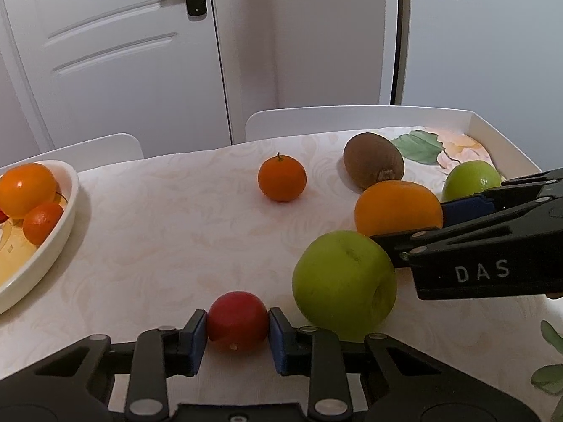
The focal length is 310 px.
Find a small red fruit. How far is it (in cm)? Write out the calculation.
Position in the image: (238, 327)
Endpoints: (237, 291), (237, 351)
Span in the image = 351 − 291 = 60 px
Real span ≈ 2.8 cm
Depth = focal length × real span / span in the image = 310 × 2.8 / 60 = 14.5 cm
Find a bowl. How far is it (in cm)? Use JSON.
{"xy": [46, 257], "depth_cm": 18.5}
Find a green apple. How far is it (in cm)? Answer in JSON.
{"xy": [344, 285], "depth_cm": 12.9}
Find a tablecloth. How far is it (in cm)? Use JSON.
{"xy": [167, 241], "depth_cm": 22.0}
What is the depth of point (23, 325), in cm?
17.7
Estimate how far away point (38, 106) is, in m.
0.972
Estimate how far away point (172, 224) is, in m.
0.230
